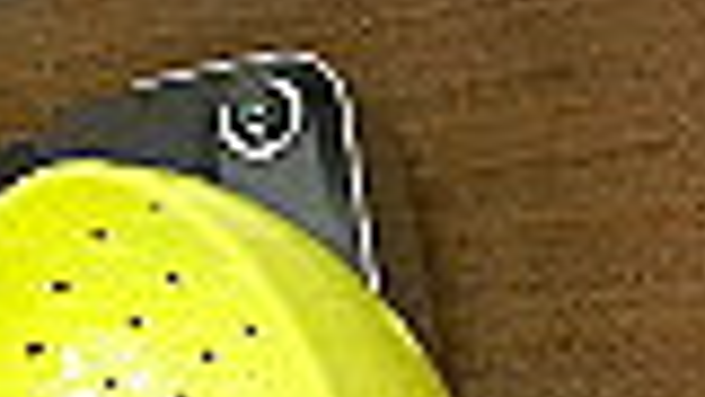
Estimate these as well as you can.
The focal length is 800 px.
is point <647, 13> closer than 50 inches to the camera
Yes.
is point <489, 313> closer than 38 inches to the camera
Yes.
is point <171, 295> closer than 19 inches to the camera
Yes.
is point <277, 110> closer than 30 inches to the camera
Yes.
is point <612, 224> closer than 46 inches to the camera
Yes.
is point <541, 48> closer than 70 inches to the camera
Yes.
